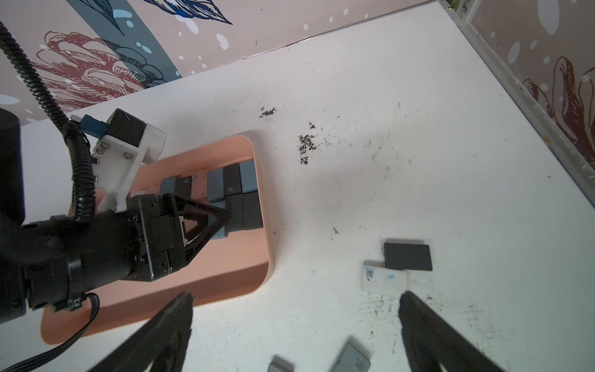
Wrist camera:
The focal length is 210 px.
Question: Ranking the objects by how close they appear to the image's bottom edge, closest first, does the blue-stained grey eraser seen at (246,167) rank above the dark eraser seen at (403,256)?
(A) yes
(B) no
Answer: (B)

Question: To centre the dark eraser seen at (403,256) in the frame, would a left or right pan of the camera help?
(A) left
(B) right
Answer: (B)

Question: If the camera had to face away from the dark eraser seen at (403,256), which way would it rotate, right or left?
(A) right
(B) left
Answer: (B)

Question: Which way would you flick the blue-stained grey eraser seen at (246,167), right or left from the camera's view, to shrink its gap to the white eraser seen at (383,281)?
(A) left
(B) right
Answer: (B)

